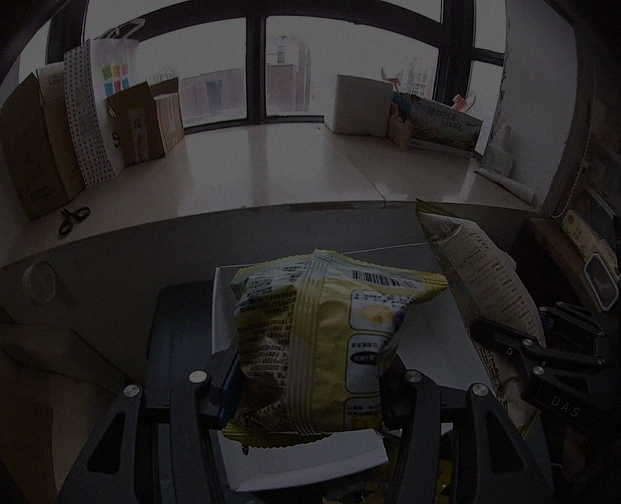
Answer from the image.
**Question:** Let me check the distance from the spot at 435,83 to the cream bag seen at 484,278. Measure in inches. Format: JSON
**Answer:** {"estimate_in": 38.5}

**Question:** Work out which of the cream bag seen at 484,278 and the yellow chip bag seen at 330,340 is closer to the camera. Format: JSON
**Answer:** {"estimate": "yellow chip bag"}

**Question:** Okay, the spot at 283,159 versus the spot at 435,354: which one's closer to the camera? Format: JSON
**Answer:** {"estimate": "spot at 435,354"}

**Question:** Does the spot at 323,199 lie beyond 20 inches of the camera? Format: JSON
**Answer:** {"estimate": false}

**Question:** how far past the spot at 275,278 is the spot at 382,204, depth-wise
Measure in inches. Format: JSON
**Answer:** {"estimate_in": 9.5}

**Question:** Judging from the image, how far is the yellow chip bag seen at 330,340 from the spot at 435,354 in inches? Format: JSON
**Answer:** {"estimate_in": 11.8}

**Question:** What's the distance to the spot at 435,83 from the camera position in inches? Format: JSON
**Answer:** {"estimate_in": 24.7}

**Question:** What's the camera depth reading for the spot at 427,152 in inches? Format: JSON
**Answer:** {"estimate_in": 21.8}

